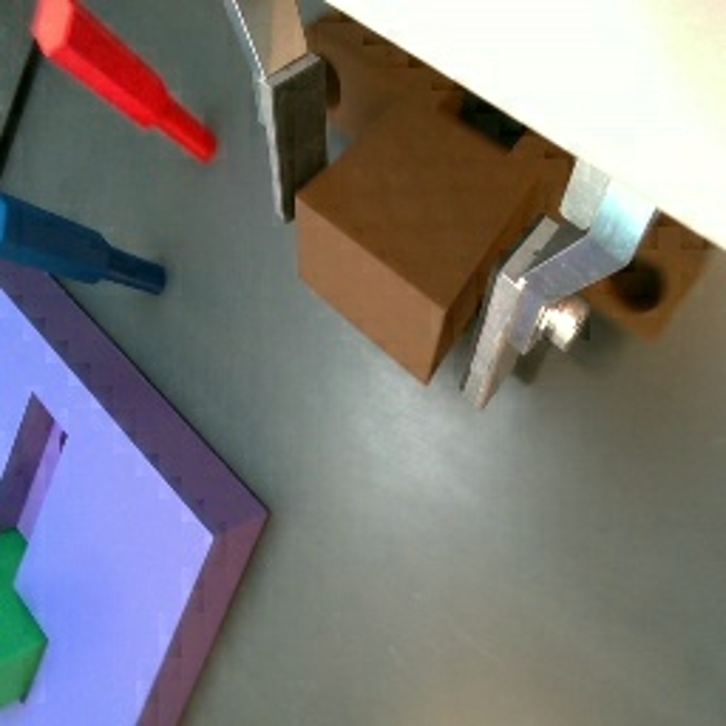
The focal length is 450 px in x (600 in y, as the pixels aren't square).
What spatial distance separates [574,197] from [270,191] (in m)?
0.20

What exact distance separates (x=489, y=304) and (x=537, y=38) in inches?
2.26

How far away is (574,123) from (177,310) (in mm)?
261

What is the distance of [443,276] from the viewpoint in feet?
0.46

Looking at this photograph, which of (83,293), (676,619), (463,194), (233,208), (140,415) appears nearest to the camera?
(463,194)

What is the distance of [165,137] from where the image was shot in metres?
0.29

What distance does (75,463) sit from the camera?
0.23 m

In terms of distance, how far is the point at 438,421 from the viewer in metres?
0.23

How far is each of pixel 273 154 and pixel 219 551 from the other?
141 mm

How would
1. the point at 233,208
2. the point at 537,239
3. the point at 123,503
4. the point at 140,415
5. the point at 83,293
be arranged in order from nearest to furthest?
the point at 537,239 < the point at 123,503 < the point at 140,415 < the point at 233,208 < the point at 83,293

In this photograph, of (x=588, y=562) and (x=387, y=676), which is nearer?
(x=588, y=562)

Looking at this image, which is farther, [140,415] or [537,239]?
[140,415]

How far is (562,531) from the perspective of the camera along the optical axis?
203 millimetres

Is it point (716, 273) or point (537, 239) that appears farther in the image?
point (716, 273)

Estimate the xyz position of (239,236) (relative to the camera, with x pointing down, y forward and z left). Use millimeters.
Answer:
(-59, 270, 70)

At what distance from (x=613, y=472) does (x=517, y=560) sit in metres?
0.05

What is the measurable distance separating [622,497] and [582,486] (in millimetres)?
16

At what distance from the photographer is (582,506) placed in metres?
0.20

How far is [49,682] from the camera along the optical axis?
0.23 meters

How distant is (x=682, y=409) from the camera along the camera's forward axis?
0.19 meters

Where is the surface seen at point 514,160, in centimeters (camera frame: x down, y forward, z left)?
(-5.9, 16.9, -6.1)

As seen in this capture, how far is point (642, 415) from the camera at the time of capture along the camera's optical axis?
0.20 metres

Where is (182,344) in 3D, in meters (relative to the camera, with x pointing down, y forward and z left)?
(-0.010, 0.280, 0.108)
